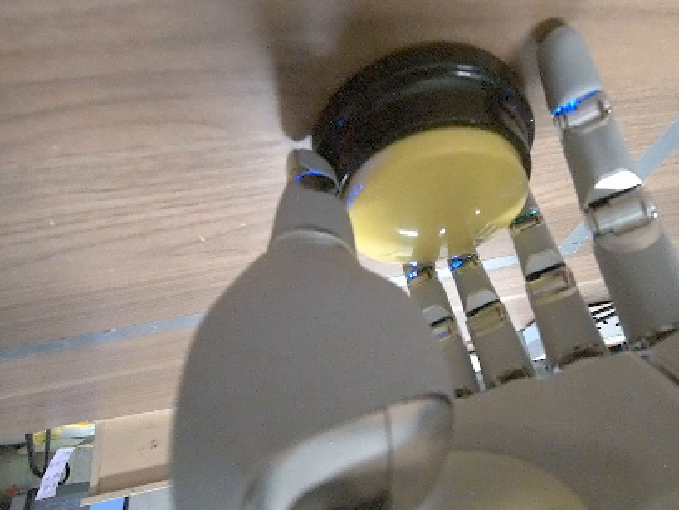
Q1. How far into the scene is the spot at (626, 19), counting from the camera?
A. 4.3 in
B. 2.7 in
A1. A

Q2. For this image, is the camera closer to the spot at (610, 128) or not, when compared with the table @ (83, 155)?
A. No
B. Yes
A2. B

Q3. What's the range from the camera to the spot at (361, 145)?
A. 4.5 in
B. 1.0 in
C. 2.2 in
A3. A

Q4. Guess how far the spot at (530, 47) is from the lens.
A. 1.5 in
B. 8.1 in
C. 2.6 in
D. 4.6 in
A4. D

Q5. Say which is nearer to the lens: the spot at (336, 2) or the spot at (166, 374).
A. the spot at (336, 2)
B. the spot at (166, 374)
A5. A

